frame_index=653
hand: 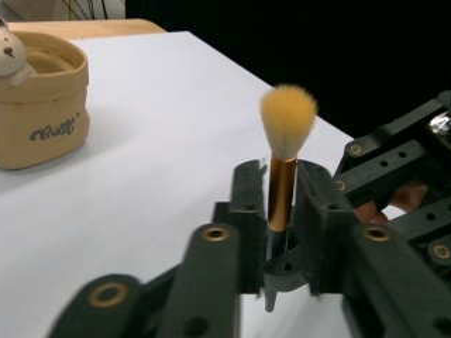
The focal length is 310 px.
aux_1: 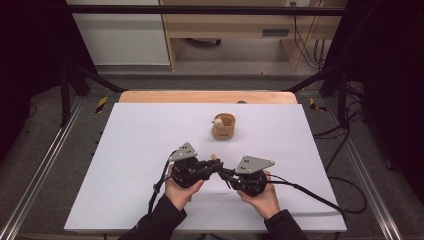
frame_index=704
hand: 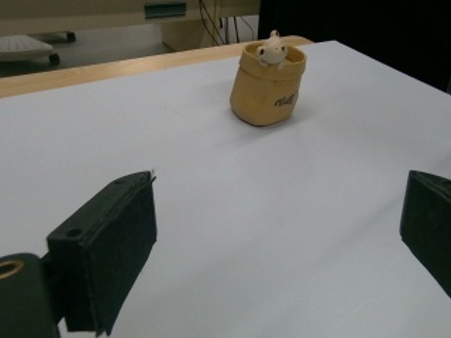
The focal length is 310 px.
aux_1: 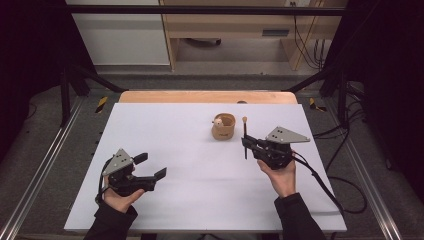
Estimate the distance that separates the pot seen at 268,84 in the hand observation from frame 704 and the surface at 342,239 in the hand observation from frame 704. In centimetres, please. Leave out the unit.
17.8
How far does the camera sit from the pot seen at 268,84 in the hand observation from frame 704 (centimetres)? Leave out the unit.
33.0
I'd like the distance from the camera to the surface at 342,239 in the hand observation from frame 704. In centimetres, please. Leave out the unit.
24.9
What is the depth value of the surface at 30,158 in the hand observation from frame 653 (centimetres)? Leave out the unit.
23.5
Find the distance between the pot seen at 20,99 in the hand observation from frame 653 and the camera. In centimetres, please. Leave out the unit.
20.6
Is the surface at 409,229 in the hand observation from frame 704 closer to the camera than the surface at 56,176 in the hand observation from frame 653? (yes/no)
yes
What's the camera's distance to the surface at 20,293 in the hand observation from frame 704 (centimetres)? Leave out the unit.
5.6
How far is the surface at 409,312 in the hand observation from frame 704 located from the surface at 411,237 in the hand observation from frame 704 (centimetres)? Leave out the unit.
16.2
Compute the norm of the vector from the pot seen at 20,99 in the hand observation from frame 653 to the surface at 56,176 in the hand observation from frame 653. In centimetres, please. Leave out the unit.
6.5
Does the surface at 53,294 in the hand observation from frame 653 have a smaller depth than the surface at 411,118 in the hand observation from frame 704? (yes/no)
yes
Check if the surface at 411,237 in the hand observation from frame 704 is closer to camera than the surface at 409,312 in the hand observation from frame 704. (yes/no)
yes
